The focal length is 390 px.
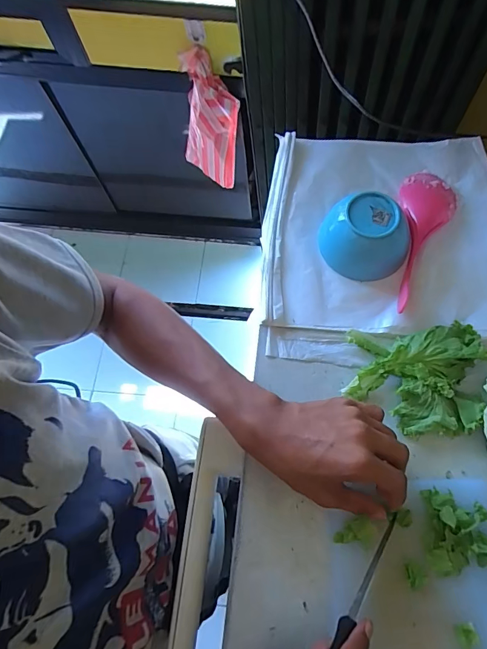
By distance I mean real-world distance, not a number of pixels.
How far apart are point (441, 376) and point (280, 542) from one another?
212mm

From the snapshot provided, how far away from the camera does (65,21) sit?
885 mm

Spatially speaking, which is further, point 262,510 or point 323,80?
point 323,80

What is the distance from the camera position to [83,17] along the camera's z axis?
2.830 feet

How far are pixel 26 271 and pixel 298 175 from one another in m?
0.310

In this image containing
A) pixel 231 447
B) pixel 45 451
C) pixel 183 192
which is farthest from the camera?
pixel 183 192

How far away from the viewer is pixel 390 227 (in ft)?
1.236

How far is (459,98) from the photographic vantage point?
521 millimetres

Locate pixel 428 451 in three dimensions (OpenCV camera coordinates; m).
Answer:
(0.181, 0.123, 0.352)

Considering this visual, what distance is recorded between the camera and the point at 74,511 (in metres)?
0.252

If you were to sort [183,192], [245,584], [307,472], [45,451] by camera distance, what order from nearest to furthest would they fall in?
1. [45,451]
2. [307,472]
3. [245,584]
4. [183,192]

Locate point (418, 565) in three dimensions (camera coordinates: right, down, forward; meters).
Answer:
(0.151, 0.206, 0.310)

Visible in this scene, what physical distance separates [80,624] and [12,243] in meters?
0.252

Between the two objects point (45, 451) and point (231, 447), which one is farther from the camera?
point (231, 447)

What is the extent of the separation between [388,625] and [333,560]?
0.061m

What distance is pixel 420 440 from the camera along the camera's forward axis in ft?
1.172

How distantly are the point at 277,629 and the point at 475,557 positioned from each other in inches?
7.00

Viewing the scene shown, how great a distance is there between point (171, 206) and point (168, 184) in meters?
0.117

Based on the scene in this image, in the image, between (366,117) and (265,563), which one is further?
(366,117)

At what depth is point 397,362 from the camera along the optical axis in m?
0.364

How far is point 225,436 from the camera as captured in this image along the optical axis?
395mm

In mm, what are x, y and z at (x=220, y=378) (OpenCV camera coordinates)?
(-16, 49, 355)

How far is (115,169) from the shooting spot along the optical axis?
1.788 metres
